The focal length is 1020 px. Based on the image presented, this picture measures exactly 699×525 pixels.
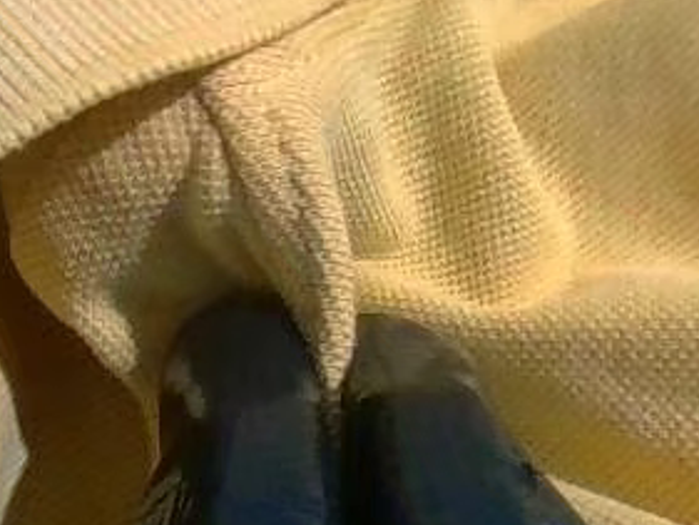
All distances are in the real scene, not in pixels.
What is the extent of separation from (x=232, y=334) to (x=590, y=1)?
0.201 feet

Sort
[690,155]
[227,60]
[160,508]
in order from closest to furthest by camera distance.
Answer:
[160,508], [227,60], [690,155]

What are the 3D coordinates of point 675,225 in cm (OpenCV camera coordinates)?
(3.4, -0.4, 11.2)

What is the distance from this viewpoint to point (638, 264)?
10.9cm

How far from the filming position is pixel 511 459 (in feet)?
0.237

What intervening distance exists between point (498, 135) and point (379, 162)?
0.044 ft

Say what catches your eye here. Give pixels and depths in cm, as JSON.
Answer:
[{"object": "yellow shirt", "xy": [267, 180], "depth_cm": 8.3}]

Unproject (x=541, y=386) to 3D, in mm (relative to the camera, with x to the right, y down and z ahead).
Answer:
(18, 12, 100)

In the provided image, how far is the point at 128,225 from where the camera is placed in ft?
0.282

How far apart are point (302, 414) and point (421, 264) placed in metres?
0.033

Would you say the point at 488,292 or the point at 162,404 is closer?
the point at 162,404

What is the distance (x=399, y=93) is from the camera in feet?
0.348

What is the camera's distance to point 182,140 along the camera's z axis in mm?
85

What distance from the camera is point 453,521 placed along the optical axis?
6.5 cm

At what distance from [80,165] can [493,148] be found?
0.141 feet

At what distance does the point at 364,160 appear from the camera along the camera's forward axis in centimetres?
10.0

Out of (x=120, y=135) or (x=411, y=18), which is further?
(x=411, y=18)

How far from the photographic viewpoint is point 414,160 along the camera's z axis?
0.105m
